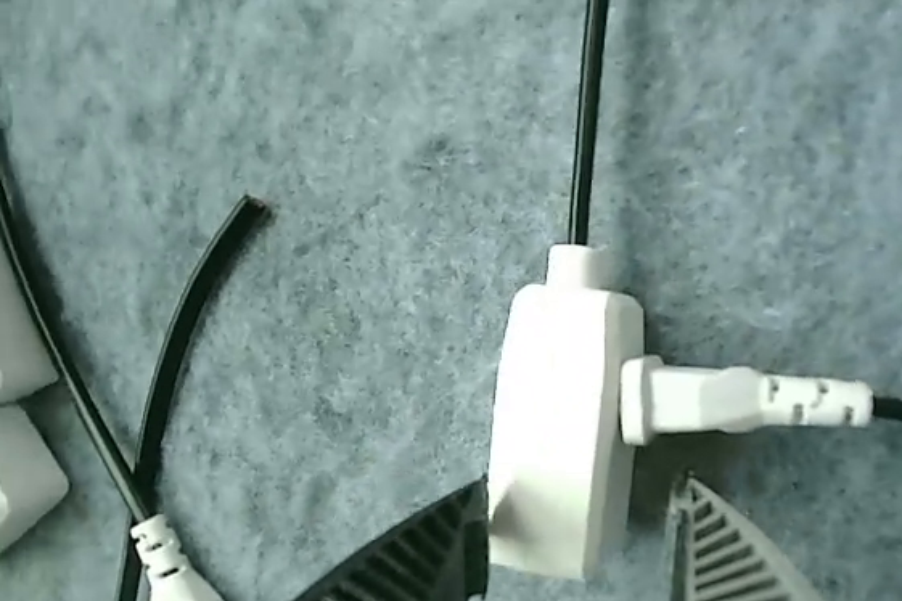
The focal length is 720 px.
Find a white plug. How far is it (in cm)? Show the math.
Location: (558, 453)
Edge pixels: (551, 574), (580, 246)
Size in the image = √((580 - 551)² + (574 - 246)²) = 329 px
True size ≈ 5.5 cm
Depth = focal length × true size / size in the image = 720 × 5.5 / 329 = 12.0 cm
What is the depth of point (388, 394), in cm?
15.9
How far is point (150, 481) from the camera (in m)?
0.186
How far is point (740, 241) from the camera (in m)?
0.129
